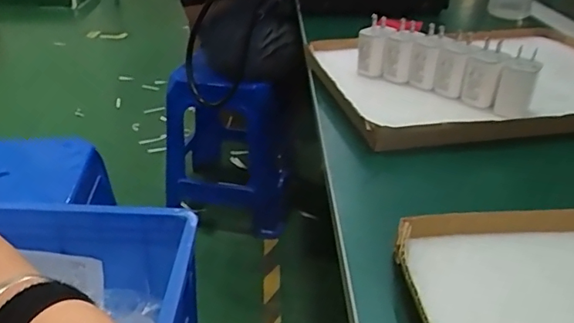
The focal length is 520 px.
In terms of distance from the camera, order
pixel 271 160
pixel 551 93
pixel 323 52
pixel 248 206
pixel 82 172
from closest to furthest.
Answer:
1. pixel 551 93
2. pixel 323 52
3. pixel 82 172
4. pixel 248 206
5. pixel 271 160

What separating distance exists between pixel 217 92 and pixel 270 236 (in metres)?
0.481

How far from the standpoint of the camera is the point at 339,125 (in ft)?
1.629

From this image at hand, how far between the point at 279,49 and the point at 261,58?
0.060 m

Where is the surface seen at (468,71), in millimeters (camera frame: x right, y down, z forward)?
(175, -87, 500)

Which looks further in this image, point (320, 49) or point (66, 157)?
point (66, 157)

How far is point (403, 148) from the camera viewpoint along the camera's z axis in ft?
1.507

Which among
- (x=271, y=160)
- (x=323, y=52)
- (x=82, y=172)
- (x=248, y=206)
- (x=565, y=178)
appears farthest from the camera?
(x=271, y=160)

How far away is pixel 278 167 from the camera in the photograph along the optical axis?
6.266 ft

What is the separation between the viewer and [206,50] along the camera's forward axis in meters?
1.588

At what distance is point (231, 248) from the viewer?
5.113 ft

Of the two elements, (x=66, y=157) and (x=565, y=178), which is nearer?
(x=565, y=178)

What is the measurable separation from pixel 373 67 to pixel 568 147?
0.224 meters

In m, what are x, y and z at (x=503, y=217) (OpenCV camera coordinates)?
(0.138, 0.036, 0.330)

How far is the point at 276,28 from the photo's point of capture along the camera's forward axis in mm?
1462

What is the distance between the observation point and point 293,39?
1.504 m

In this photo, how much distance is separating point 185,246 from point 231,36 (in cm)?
93.5

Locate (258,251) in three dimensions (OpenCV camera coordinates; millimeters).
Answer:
(-84, 267, 1542)

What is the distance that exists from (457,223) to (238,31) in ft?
4.176

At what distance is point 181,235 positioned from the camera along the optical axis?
0.742m

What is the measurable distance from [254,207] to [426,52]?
45.78 inches

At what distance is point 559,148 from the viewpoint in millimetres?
459

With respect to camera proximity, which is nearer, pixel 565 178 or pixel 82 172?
pixel 565 178
